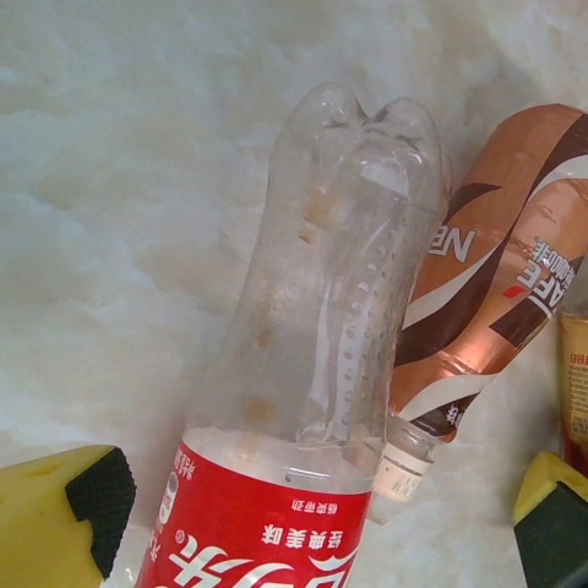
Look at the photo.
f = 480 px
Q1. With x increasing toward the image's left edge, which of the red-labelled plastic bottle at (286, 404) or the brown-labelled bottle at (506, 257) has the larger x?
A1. The red-labelled plastic bottle.

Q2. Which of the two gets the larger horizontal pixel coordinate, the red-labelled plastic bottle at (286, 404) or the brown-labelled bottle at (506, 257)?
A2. The brown-labelled bottle.

